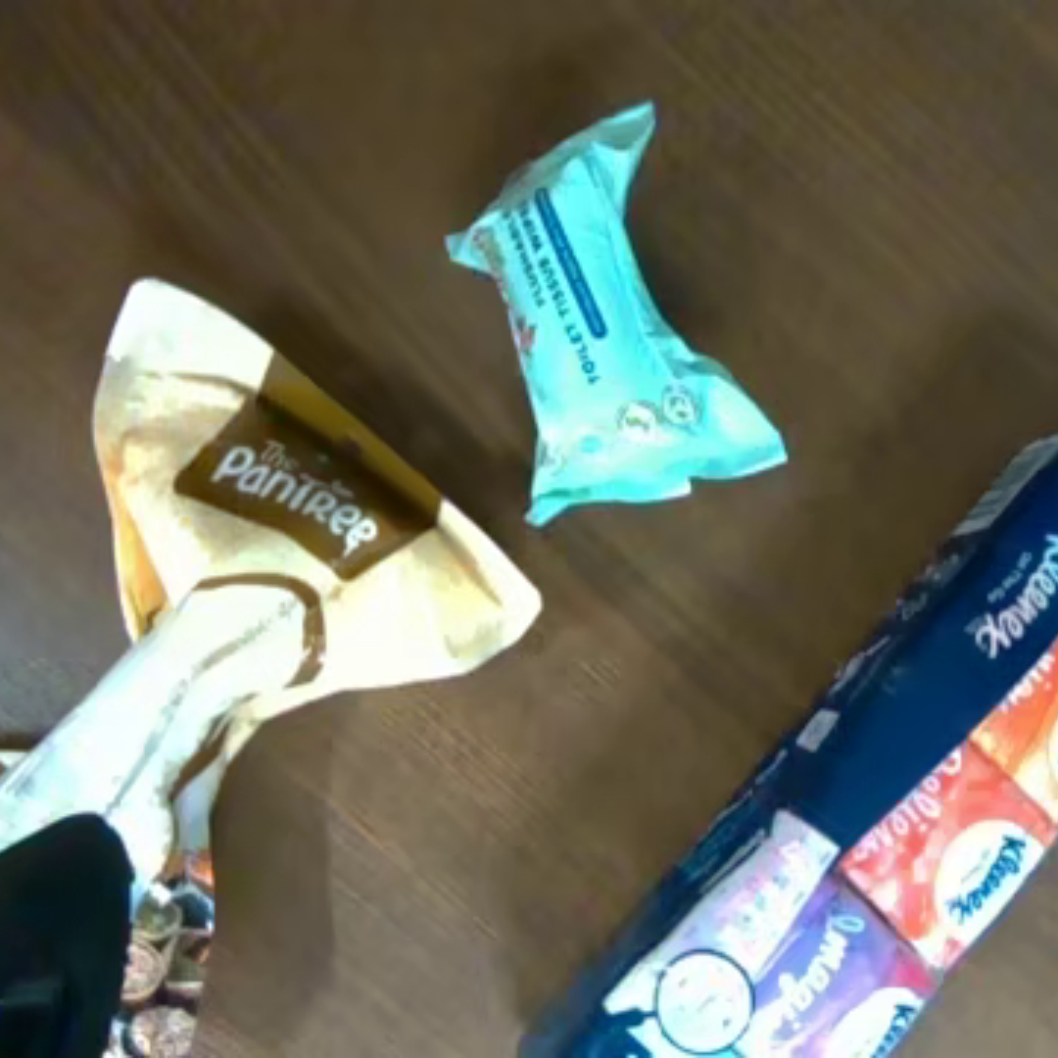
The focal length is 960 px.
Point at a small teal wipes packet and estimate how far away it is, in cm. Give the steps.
Pixel: (650, 424)
Endpoints: (532, 162), (661, 497)
Span in the image = √((661 − 532)² + (497 − 162)²) = 359 px
True span ≈ 11.0 cm
Distance = focal length × true span / span in the image = 960 × 11.0 / 359 = 29.4 cm
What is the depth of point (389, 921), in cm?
30.4
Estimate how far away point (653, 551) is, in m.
0.327
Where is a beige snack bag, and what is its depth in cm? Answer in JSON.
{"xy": [318, 586], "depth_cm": 27.1}
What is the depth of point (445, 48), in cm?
33.3
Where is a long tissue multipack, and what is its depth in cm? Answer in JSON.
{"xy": [853, 871], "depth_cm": 26.5}
